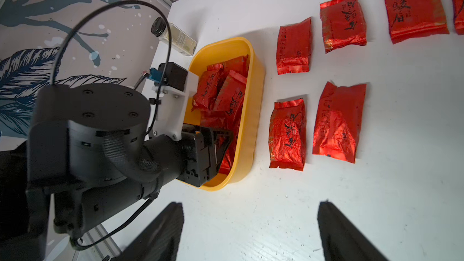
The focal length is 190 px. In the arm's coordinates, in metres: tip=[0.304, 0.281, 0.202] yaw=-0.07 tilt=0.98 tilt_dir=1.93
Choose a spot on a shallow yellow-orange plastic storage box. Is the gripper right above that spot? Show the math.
Shallow yellow-orange plastic storage box: at (219, 51)
Going straight down, the gripper lands at: (326, 197)
Error right in the picture: about -0.162 m
Error up in the picture: about 0.251 m
Picture right, in the arm's axes = (cos(yaw), sin(yaw)) = (cos(-0.07), sin(-0.07)) = (0.998, -0.070)
Picture up, in the arm's axes = (-sin(yaw), cos(yaw)) = (0.070, 0.998)
Move = error right * picture right + error up * picture up = -0.162 * (0.998, -0.070) + 0.251 * (0.070, 0.998) = (-0.144, 0.262) m
Target = tip + move = (0.304, 0.281) + (-0.144, 0.262) = (0.160, 0.543) m
Distance to move = sqrt((-0.144)^2 + 0.262^2) = 0.299 m
Lined up (within 0.02 m)? 0.299 >= 0.02, so no
